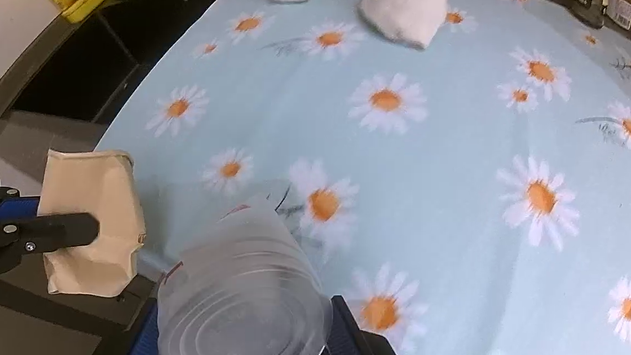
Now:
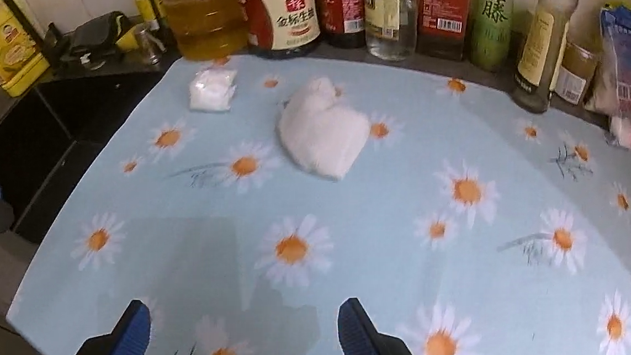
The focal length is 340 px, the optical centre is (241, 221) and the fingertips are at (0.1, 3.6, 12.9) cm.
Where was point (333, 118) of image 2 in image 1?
out of view
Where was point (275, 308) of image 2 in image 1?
[374, 151]
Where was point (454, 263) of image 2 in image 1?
[539, 125]
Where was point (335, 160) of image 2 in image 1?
[419, 28]
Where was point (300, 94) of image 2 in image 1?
out of view
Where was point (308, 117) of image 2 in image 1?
out of view
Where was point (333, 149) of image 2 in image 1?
[417, 18]
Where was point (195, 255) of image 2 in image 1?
[284, 109]
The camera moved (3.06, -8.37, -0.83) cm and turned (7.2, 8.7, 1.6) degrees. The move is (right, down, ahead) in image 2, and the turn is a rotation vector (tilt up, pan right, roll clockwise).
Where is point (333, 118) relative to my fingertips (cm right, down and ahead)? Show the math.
In image 1: out of view, so can't triangulate
Depth ≈ 25.7 cm
Right of the camera ≈ 7.4 cm
Down from the camera ≈ -8.2 cm
From the fingertips = (right, down, depth) - fingertips = (7.4, -8.2, 25.7) - (0.1, 3.6, 12.9) = (7.3, -11.8, 12.8) cm
Would the fingertips close on that exact spot? no
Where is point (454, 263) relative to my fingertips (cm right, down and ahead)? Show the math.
In image 1: (539, 125)
Lens distortion: too large to triangulate
Depth ≈ 21.6 cm
Right of the camera ≈ 15.9 cm
Down from the camera ≈ 3.1 cm
From the fingertips = (right, down, depth) - fingertips = (15.9, 3.1, 21.6) - (0.1, 3.6, 12.9) = (15.8, -0.5, 8.7) cm
Would the fingertips close on that exact spot? no
